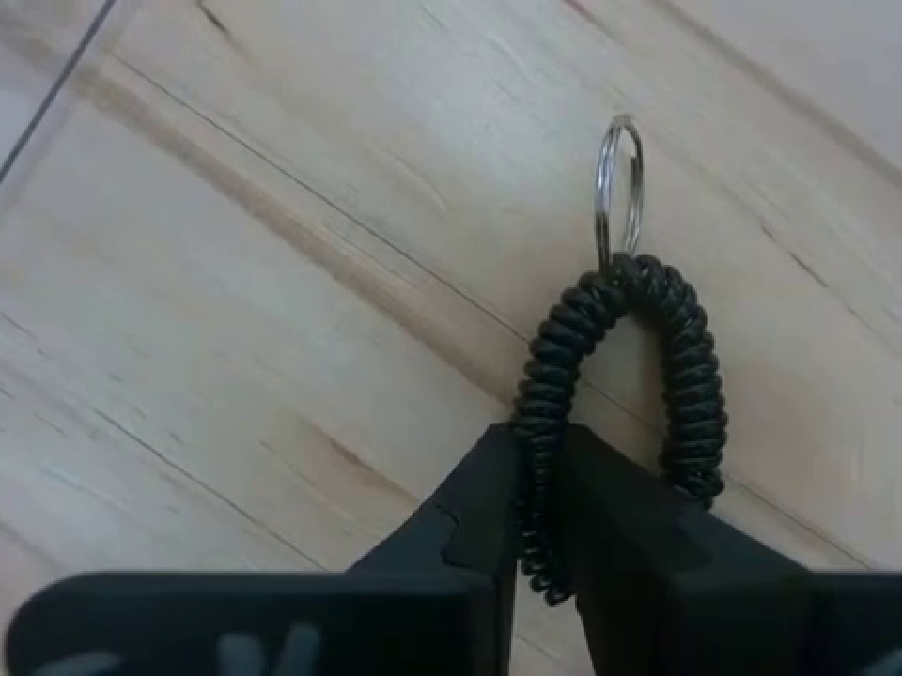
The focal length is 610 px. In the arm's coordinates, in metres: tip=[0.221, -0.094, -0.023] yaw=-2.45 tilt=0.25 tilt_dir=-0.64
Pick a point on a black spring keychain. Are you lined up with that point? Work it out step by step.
Black spring keychain: pixel (630, 357)
Where the gripper would land: (539, 446)
Gap right in the picture ≈ 0.015 m
Gap up in the picture ≈ 0.018 m
Picture right, in the arm's axes = (cos(yaw), sin(yaw)) = (cos(-2.45), sin(-2.45)) = (-0.770, -0.638)
Picture up, in the arm's axes = (-sin(yaw), cos(yaw)) = (0.638, -0.770)
Move = gap right × picture right + gap up × picture up = 0.015 × (-0.770, -0.638) + 0.018 × (0.638, -0.770) = (0.000, -0.023) m
Target = tip + move = (0.221, -0.094) + (0.000, -0.023) = (0.221, -0.117) m
Distance to move = √(0.000² + (-0.023)²) = 0.023 m
Lined up (within 0.02 m)? 0.023 ≥ 0.02, so no
